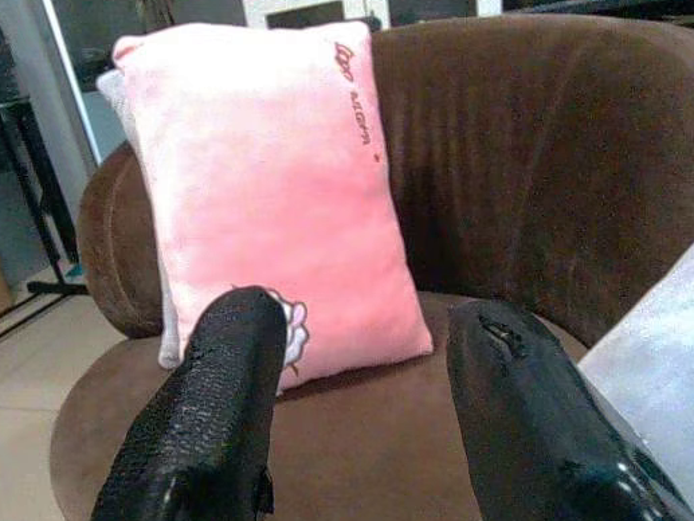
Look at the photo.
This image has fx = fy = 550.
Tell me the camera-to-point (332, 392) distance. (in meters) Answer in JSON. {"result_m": 0.559}
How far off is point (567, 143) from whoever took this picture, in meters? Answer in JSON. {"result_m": 0.635}
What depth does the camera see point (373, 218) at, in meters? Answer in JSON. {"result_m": 0.575}
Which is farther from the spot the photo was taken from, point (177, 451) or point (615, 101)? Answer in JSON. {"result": "point (615, 101)"}
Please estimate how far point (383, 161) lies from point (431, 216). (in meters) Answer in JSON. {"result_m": 0.188}
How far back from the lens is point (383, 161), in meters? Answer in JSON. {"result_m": 0.601}
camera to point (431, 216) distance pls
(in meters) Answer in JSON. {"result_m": 0.766}
